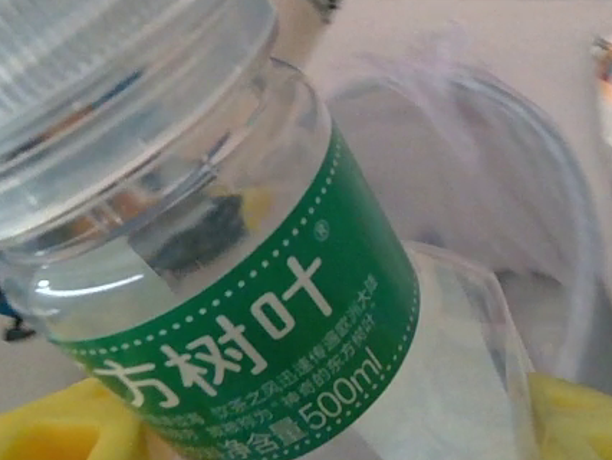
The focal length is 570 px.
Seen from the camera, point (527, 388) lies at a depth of 77 mm.
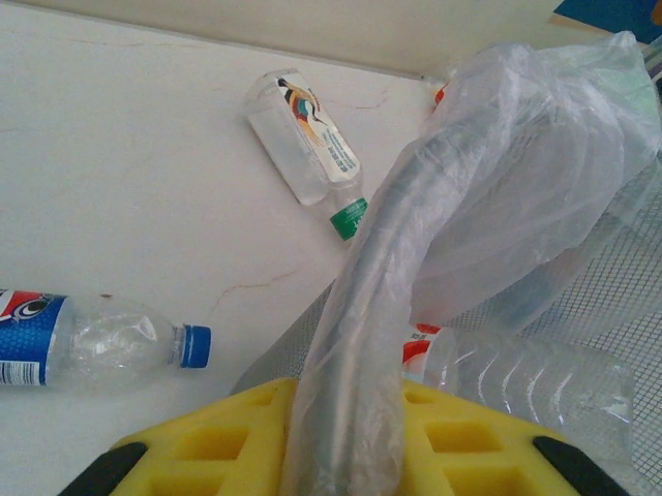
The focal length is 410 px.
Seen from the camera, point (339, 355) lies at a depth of 71 mm.
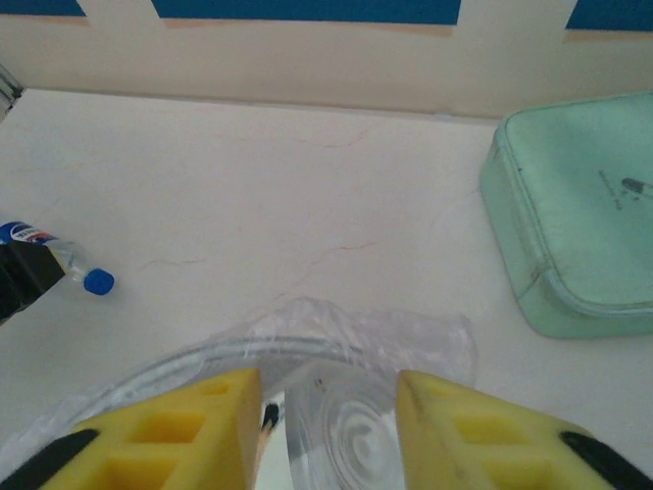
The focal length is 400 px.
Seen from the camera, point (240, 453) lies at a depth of 75 mm.
